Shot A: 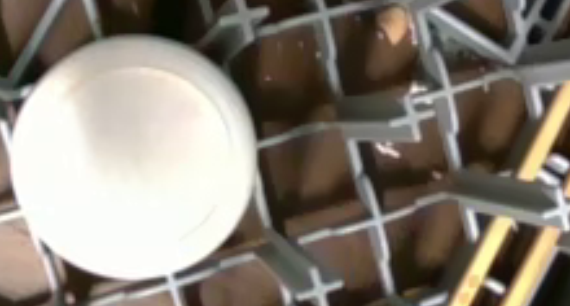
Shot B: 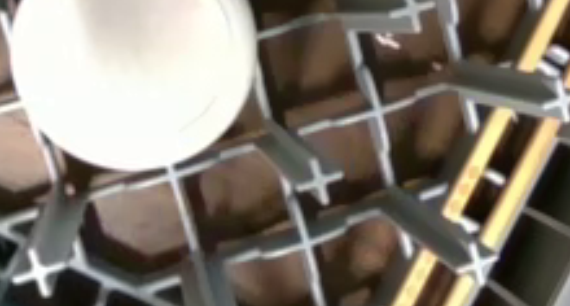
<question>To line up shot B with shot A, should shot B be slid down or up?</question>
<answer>down</answer>
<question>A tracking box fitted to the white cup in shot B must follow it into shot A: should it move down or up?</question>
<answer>down</answer>
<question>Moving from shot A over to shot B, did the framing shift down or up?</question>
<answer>down</answer>
